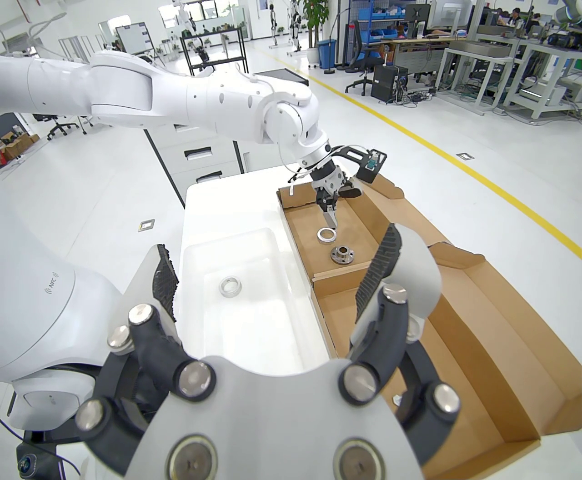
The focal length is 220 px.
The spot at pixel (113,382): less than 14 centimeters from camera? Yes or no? Yes.
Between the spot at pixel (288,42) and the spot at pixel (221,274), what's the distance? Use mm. Approximately 6680 millimeters.
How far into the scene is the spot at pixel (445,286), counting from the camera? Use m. About 0.41 meters.
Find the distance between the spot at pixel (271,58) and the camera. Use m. Estimated at 4.71 meters.
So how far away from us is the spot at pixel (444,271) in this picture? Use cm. Close to 46 centimeters.
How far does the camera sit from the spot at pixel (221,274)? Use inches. 21 inches.
